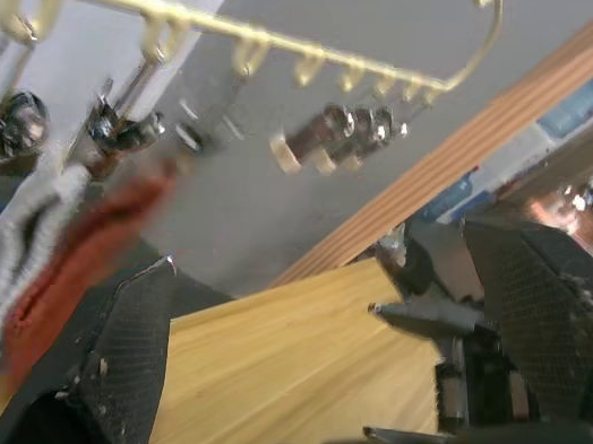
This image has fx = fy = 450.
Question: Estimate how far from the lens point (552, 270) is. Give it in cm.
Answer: 7.5 centimeters

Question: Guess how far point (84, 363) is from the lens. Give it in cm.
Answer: 6.5 centimeters

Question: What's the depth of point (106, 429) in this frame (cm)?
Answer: 6.8 centimeters

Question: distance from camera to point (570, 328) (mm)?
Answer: 71 millimeters

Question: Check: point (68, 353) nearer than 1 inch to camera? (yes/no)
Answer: No

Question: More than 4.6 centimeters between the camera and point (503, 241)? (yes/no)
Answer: Yes

